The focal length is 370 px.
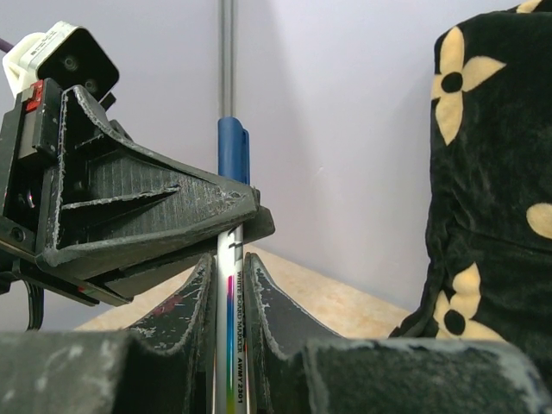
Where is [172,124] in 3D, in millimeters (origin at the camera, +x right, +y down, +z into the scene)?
(-230, -183, 814)

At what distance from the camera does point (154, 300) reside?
2.523ft

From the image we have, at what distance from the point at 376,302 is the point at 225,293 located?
750mm

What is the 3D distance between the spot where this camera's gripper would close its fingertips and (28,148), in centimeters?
9.9

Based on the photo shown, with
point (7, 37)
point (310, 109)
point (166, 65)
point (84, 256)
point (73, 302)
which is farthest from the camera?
point (310, 109)

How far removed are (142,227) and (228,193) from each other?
35 mm

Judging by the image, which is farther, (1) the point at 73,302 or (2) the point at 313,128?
(2) the point at 313,128

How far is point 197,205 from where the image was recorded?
5.54 inches

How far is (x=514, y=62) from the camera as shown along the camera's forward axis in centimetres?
47.3

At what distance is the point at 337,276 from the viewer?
896 millimetres

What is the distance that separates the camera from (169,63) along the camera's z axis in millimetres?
766

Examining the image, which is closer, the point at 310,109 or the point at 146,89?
the point at 146,89

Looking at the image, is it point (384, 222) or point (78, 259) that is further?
point (384, 222)

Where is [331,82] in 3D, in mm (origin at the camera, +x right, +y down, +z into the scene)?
(112, -255, 776)

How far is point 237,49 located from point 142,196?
82.5 centimetres

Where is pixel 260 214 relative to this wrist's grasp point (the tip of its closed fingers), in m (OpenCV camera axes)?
(0.011, -0.018, 0.007)

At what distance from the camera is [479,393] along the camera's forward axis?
32mm

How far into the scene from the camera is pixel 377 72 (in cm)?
72.0

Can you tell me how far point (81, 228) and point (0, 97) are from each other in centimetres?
54.9

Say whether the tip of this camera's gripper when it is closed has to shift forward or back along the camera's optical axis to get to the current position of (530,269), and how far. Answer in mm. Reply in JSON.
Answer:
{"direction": "forward", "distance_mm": 294}

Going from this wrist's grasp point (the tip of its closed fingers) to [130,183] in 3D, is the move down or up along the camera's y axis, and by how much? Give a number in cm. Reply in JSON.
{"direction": "up", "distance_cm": 3.1}

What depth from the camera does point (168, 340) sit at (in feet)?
0.213

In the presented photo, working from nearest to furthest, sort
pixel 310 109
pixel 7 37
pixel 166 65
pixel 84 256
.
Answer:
pixel 84 256
pixel 7 37
pixel 166 65
pixel 310 109

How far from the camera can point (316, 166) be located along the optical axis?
84.9cm

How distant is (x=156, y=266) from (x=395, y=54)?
66.9 cm

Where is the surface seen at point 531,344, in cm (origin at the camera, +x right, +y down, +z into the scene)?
(28.2, 15.3, 43.4)

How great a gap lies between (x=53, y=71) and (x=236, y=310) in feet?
0.577
